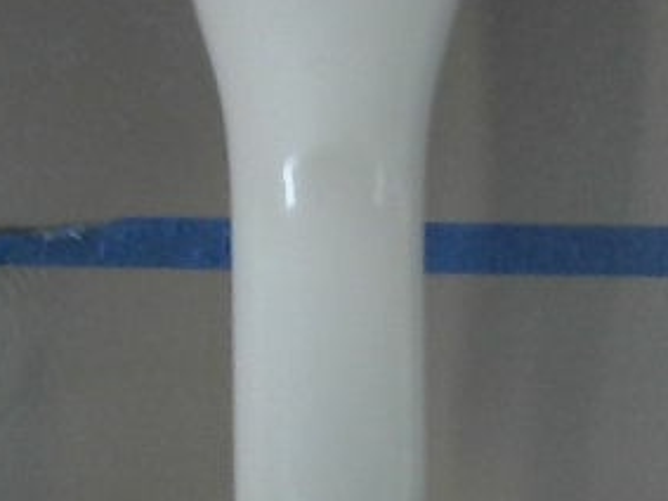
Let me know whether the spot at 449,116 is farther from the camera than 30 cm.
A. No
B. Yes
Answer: A
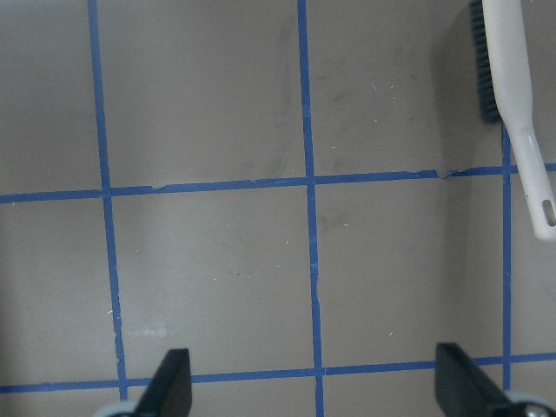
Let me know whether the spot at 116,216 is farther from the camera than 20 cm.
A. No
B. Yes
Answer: B
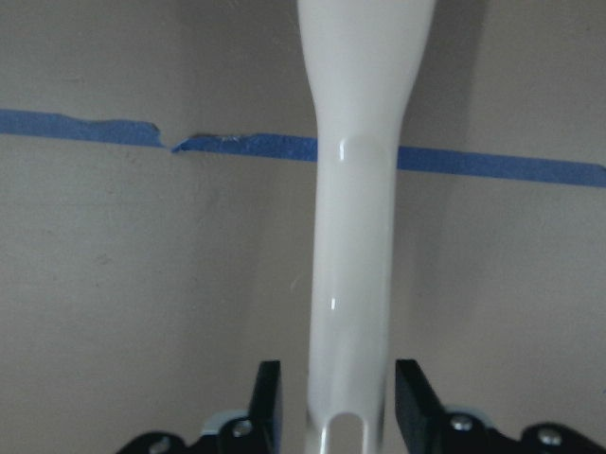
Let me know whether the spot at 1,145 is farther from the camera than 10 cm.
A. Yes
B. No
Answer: A
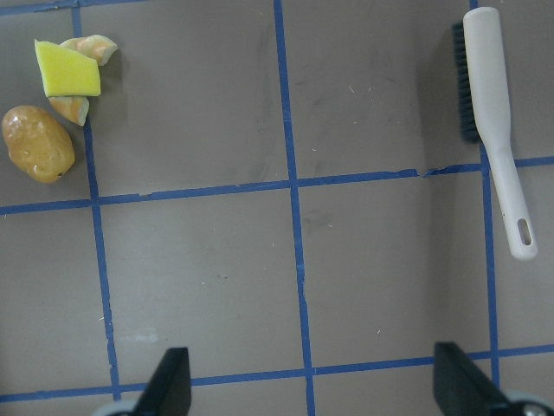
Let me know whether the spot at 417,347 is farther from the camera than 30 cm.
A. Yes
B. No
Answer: A
